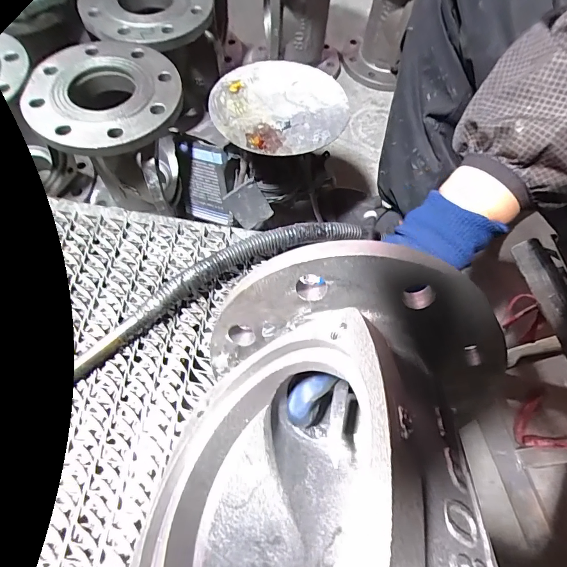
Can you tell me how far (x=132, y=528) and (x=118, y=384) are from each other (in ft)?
0.383

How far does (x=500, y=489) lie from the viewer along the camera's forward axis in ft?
1.647

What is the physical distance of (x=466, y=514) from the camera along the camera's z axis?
149 mm

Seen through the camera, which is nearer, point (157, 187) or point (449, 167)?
point (449, 167)

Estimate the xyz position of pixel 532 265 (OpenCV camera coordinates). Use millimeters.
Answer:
(262, -18, 393)

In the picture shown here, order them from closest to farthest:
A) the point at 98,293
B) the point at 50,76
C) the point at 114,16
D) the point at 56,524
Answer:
the point at 56,524 → the point at 98,293 → the point at 50,76 → the point at 114,16

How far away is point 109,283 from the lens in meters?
0.389

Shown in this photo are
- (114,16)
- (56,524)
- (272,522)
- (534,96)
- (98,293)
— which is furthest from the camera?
(114,16)

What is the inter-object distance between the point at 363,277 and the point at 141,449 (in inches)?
9.83

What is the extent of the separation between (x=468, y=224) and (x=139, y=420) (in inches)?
12.37

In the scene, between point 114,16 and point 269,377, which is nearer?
point 269,377

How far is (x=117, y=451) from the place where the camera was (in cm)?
32.2

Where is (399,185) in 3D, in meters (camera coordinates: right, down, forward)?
(0.152, -0.128, 0.488)

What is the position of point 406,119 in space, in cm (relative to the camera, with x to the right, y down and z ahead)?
(14.5, -19.4, 44.1)

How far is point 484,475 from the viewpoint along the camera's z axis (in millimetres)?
517

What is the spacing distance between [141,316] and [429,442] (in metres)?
0.274

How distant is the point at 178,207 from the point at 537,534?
66.9cm

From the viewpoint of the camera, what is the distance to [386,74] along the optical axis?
842 millimetres

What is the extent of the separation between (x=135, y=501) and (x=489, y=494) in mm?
455

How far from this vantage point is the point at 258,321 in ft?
0.781

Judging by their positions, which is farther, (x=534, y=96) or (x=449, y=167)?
(x=449, y=167)

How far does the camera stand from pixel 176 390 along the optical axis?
1.127ft

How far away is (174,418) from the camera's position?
0.333 meters
